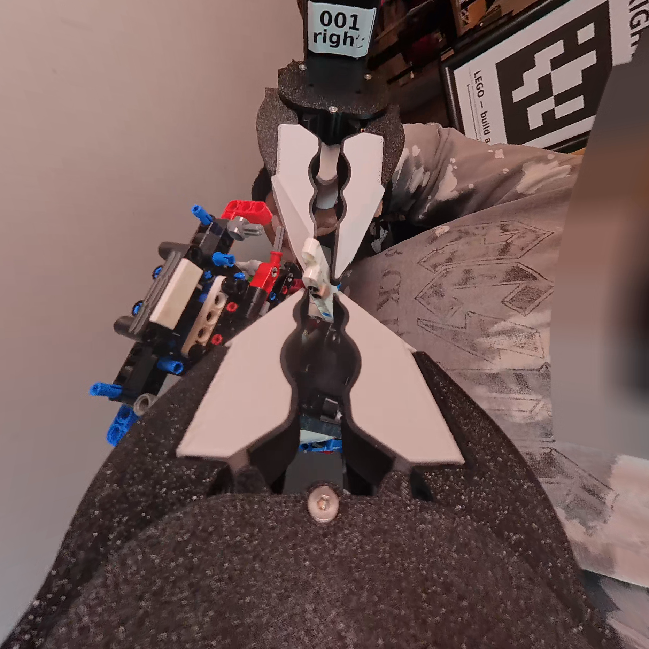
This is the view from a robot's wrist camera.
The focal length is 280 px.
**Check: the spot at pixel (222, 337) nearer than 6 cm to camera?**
No.

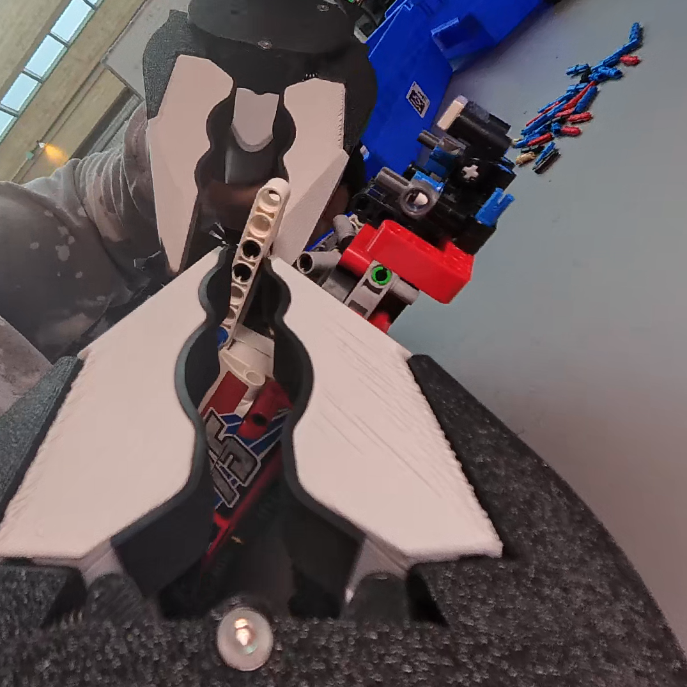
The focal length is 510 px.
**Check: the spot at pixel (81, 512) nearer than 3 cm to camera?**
No.

